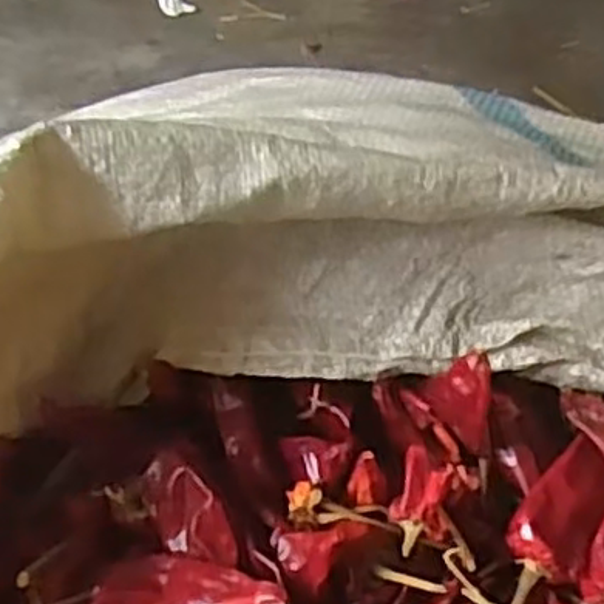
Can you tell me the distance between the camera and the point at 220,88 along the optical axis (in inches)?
19.19

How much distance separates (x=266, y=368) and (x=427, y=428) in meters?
0.075

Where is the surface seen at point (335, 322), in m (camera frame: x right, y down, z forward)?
(0.013, 0.008, 0.369)

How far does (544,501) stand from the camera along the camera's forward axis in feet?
1.157

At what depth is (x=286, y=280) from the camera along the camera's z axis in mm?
375

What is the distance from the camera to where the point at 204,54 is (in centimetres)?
136.8

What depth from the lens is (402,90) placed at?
46.9 centimetres

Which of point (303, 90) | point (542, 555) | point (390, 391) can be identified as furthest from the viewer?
point (303, 90)

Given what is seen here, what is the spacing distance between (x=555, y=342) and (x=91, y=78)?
1.110 m

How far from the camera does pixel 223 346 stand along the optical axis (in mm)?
371

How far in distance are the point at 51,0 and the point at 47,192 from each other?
4.214 ft

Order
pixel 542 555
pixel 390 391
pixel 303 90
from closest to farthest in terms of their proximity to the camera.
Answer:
pixel 542 555 < pixel 390 391 < pixel 303 90

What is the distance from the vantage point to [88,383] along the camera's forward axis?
1.356ft

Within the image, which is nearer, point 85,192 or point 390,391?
point 85,192

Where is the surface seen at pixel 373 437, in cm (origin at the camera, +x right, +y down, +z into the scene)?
(2.8, 5.4, 38.5)

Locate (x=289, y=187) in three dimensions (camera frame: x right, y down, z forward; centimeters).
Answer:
(-0.4, -3.7, 31.1)

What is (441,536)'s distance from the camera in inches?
13.51

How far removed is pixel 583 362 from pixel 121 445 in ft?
0.613

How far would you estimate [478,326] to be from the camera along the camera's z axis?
372 millimetres

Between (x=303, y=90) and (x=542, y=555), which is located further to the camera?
(x=303, y=90)

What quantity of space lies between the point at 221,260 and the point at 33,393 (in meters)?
0.096

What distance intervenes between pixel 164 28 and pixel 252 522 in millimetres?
1199

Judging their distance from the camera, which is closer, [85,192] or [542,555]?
[85,192]
